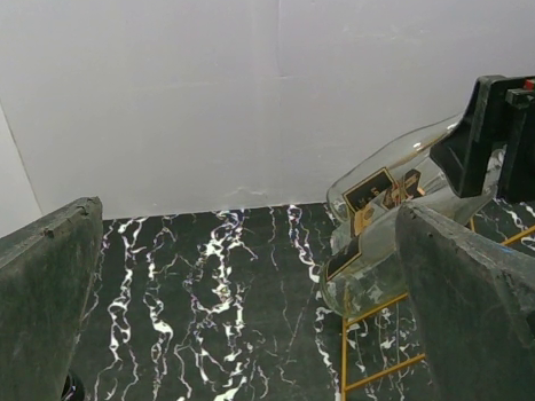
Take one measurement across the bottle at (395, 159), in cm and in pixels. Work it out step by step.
Physical size ≈ 21.7 cm
Edges: (330, 209), (451, 117)
Apparent size = √((451 − 330)² + (209 − 117)²) = 152 px
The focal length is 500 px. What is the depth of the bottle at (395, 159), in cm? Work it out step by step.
Distance = focal length × physical size ÷ apparent size = 500 × 21.7 ÷ 152 = 71.4 cm
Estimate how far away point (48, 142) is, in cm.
76.5
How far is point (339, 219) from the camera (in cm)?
74.5
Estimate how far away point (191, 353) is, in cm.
60.6
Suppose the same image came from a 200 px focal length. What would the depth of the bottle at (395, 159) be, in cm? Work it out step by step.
Distance = focal length × physical size ÷ apparent size = 200 × 21.7 ÷ 152 = 28.6 cm
